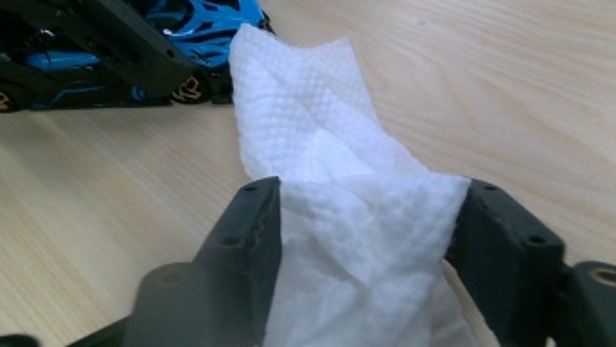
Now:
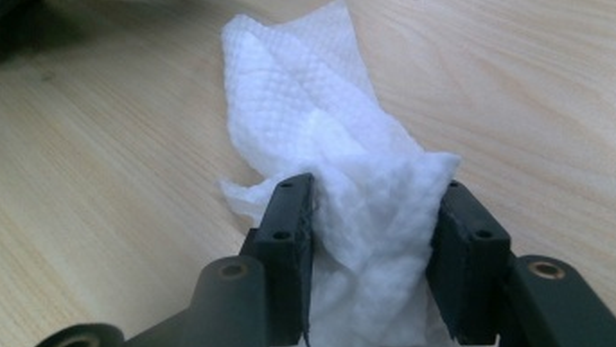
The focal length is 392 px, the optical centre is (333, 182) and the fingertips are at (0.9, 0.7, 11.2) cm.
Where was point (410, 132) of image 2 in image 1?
[413, 153]
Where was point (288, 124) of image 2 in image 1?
[294, 149]
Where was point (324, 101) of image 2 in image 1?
[329, 125]
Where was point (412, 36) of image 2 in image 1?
[419, 60]
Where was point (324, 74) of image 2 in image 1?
[329, 100]
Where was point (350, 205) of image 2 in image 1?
[359, 220]
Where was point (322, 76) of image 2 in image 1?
[327, 101]
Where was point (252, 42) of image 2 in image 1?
[256, 68]
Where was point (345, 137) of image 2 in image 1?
[352, 158]
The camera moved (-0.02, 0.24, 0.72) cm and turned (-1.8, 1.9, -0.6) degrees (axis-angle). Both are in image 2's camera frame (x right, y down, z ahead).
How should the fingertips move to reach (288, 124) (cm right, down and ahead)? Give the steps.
Match in image 1: (294, 149)
Lens distortion: small
Without the rotation = (294, 149) rotated by (1.8, -1.9, 0.6) degrees = (281, 136)
Disparity in y = 136 - 124 = 12 px
Pixels from centre = 136 - 182 = -46 px
Depth = (focal length * move down - pixels from centre * move ahead) / disparity = (392 * 0.24 - (-46) * 0.72) / 12 = (94.08 - (-33.12)) / 12 = 127.2 / 12 = 10.6 cm
Right of the camera = (x - centre x) * depth / focal length = (288 - 333) * 10.6 / 392 = -1.2 cm
Down from the camera = (y - centre y) * depth / focal length = (124 - 182) * 10.6 / 392 = -1.6 cm
From the fingertips = (right, down, depth) - fingertips = (-1.2, -1.6, 10.6) - (0.9, 0.7, 11.2) = (-2.1, -2.3, -0.6) cm
Between the fingers? no
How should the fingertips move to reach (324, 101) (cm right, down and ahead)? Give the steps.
Match in image 1: (329, 125)
Lens distortion: small
Without the rotation = (329, 125) rotated by (1.8, -1.9, 0.6) degrees = (317, 112)
Disparity in y = 112 - 101 = 11 px
Pixels from centre = 112 - 182 = -70 px
Depth = (focal length * move down - pixels from centre * move ahead) / disparity = (392 * 0.24 - (-70) * 0.72) / 11 = (94.08 - (-50.4)) / 11 = 144.48 / 11 = 13.1 cm
Right of the camera = (x - centre x) * depth / focal length = (324 - 333) * 13.1 / 392 = -0.3 cm
Down from the camera = (y - centre y) * depth / focal length = (101 - 182) * 13.1 / 392 = -2.7 cm
From the fingertips = (right, down, depth) - fingertips = (-0.3, -2.7, 13.1) - (0.9, 0.7, 11.2) = (-1.2, -3.4, 1.9) cm
Between the fingers? no
